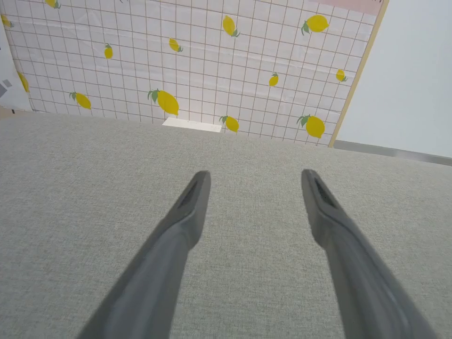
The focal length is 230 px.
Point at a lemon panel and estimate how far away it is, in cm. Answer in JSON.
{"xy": [181, 56], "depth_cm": 79.5}
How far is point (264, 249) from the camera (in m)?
0.22
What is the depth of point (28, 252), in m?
0.18
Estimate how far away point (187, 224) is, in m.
0.08
